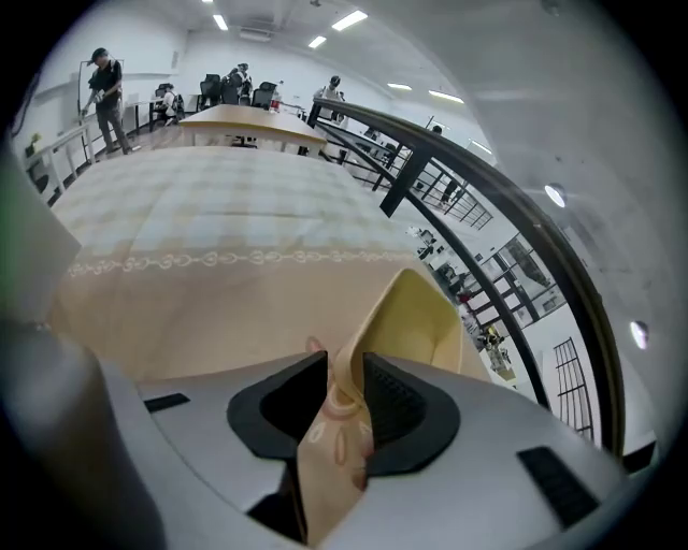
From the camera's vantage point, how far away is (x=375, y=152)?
78.96 inches

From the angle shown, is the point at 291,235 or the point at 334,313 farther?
the point at 291,235

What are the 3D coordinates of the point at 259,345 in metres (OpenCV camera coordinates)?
(-0.077, 0.064, 0.126)

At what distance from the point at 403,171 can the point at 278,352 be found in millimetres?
692

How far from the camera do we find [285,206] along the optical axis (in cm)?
25.1

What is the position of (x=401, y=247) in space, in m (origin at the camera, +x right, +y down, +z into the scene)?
(0.112, -0.053, 0.324)

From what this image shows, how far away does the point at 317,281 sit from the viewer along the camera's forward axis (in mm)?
192

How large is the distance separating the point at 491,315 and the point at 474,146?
5.480 m

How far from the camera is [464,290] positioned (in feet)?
20.581

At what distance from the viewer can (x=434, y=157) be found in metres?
0.438

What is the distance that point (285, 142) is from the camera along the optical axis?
2.409ft

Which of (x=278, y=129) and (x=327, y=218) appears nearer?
(x=327, y=218)

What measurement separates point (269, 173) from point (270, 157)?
0.113 m

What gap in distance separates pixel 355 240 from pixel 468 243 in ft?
23.659

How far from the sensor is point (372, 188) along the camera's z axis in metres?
2.532

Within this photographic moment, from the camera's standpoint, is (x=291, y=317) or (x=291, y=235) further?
(x=291, y=235)

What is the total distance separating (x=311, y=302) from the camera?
172 millimetres

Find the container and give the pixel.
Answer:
(413, 323)
